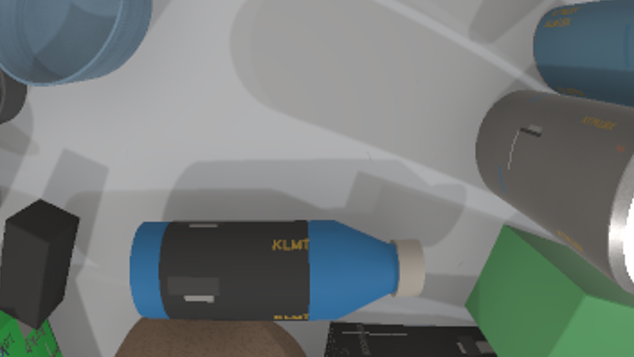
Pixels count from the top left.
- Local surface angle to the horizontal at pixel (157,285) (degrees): 10 deg
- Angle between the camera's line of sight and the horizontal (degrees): 75 deg
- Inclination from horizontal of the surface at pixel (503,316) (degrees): 90 deg
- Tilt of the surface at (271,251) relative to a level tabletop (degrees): 48 deg
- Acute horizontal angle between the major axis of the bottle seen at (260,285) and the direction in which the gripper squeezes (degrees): 2 deg
